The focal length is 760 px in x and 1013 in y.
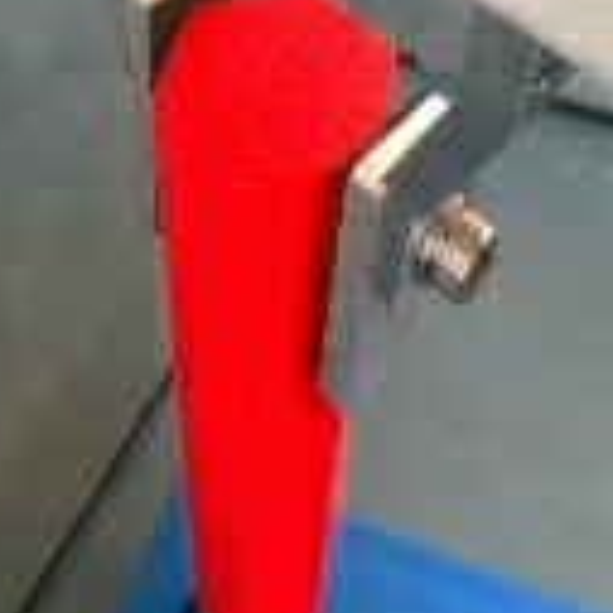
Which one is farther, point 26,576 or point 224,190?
point 26,576

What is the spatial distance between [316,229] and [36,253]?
0.25 metres

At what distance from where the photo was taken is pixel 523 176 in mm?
500

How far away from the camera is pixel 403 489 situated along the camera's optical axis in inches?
13.83

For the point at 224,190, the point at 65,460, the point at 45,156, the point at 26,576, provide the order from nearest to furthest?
the point at 224,190
the point at 26,576
the point at 65,460
the point at 45,156

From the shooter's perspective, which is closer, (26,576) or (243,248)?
(243,248)

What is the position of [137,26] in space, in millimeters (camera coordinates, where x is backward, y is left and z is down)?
(-128, 28, -35)

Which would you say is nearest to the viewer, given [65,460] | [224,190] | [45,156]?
[224,190]

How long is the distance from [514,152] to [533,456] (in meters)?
0.20

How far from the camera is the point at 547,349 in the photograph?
409 mm

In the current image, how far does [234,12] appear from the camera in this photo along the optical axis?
13.3 cm

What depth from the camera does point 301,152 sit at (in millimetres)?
116

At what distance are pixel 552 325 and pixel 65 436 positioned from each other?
25.7 cm

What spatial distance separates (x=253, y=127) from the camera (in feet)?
0.39

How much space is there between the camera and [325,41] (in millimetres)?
131

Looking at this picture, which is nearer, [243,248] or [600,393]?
[243,248]

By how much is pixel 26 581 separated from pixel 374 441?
0.17 m

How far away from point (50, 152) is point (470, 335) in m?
0.23

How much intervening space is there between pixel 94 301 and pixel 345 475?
13.4 centimetres

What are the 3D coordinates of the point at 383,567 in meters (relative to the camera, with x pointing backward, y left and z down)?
(-0.267, -0.027, 0.070)

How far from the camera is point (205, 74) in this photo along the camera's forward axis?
124mm

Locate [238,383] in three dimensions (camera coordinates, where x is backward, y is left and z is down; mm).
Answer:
(-140, 13, 11)

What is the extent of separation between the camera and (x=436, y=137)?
0.357ft
